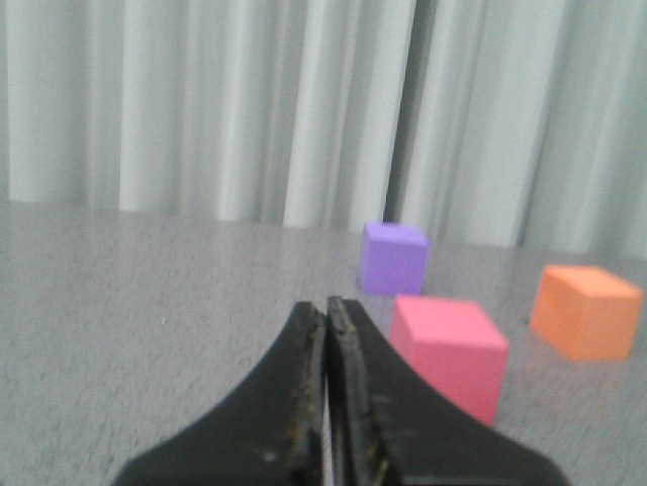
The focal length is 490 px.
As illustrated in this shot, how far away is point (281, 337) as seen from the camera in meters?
0.101

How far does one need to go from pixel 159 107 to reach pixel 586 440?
2.051 ft

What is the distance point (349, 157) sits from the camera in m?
0.738

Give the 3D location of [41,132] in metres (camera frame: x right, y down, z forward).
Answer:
(-0.391, -0.122, 0.693)

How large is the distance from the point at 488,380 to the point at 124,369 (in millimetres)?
239

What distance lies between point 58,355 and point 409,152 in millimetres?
534

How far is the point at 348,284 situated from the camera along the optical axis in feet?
1.756

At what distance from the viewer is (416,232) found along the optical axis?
1.771 ft

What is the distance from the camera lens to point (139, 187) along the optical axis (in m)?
0.708

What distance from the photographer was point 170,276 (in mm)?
500

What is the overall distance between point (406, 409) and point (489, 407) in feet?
0.904

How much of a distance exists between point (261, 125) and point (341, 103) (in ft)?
0.393

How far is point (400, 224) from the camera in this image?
2.477ft

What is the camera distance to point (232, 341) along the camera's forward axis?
389mm

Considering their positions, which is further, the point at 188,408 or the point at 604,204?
the point at 604,204

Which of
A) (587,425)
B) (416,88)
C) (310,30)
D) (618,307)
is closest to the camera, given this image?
(587,425)

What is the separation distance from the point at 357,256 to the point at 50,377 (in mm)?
383

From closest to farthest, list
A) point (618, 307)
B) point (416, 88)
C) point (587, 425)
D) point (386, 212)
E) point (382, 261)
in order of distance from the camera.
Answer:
point (587, 425)
point (618, 307)
point (382, 261)
point (416, 88)
point (386, 212)

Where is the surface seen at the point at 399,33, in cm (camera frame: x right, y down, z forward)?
(10.2, -25.1, 67.1)

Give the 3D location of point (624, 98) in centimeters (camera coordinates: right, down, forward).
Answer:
(43.0, -17.4, 71.7)

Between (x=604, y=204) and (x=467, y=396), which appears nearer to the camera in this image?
(x=467, y=396)

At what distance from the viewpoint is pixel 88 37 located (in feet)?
2.297
